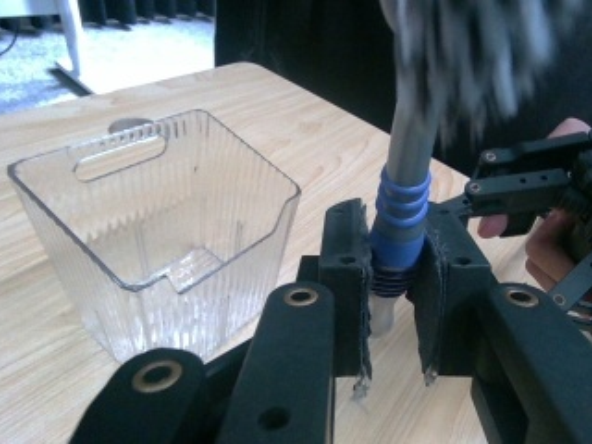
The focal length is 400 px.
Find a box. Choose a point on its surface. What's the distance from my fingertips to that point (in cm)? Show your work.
Where the fingertips would meet: at (385, 229), depth ≈ 11.2 cm
Box: at (160, 206), depth ≈ 26.3 cm
Ahead = object depth − fingertip depth = 26.3 − 11.2 = 15.1 cm
Right of the fingertips ≈ -13.5 cm
Down from the fingertips ≈ -1.3 cm
Distance = √(ahead² + right² + down²) = √(15.1² + (-13.5)² + (-1.3)²) = 20.3 cm
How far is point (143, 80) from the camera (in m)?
1.688
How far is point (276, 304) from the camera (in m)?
0.071
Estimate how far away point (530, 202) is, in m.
0.200
